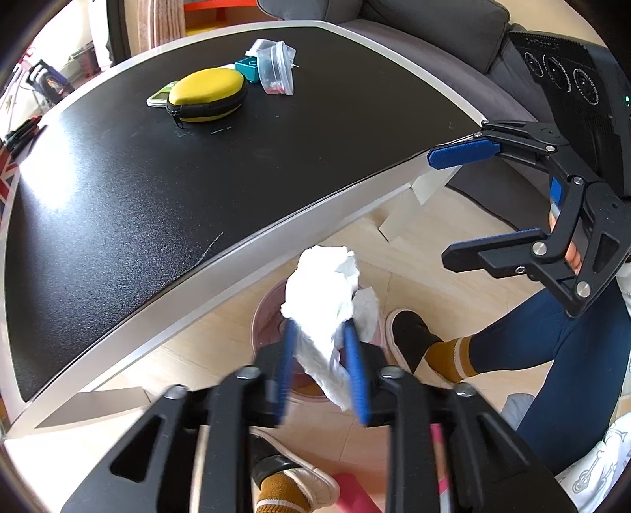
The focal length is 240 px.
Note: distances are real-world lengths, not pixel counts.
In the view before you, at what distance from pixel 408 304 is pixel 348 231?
0.266 meters

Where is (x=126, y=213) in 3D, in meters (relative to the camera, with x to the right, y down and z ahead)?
(-0.132, -0.037, 0.125)

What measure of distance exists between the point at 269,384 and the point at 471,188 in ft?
3.389

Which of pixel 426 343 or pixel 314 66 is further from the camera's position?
pixel 426 343

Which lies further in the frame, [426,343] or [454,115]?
[426,343]

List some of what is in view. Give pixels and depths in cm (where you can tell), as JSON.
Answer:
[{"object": "crumpled white tissue", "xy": [323, 299], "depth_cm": 11.7}, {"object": "teal block", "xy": [248, 68], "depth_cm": 18.1}, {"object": "grey sofa", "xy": [434, 31]}, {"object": "bin", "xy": [268, 315], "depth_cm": 39.9}]

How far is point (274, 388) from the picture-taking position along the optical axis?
0.239 ft

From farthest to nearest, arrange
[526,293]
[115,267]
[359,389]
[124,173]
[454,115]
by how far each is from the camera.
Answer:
[526,293] → [454,115] → [124,173] → [115,267] → [359,389]

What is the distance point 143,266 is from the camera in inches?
4.59

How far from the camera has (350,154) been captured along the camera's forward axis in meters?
0.176

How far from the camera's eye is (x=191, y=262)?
123 millimetres

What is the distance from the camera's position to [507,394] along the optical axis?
59.8 cm

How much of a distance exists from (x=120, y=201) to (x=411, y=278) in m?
0.686

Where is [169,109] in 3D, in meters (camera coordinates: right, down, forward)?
(-0.127, -0.135, 0.144)

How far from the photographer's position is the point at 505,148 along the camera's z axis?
124 millimetres

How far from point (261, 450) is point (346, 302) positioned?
0.471 metres

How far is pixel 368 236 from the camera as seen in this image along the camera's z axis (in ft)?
2.269

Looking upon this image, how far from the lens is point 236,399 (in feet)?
0.205
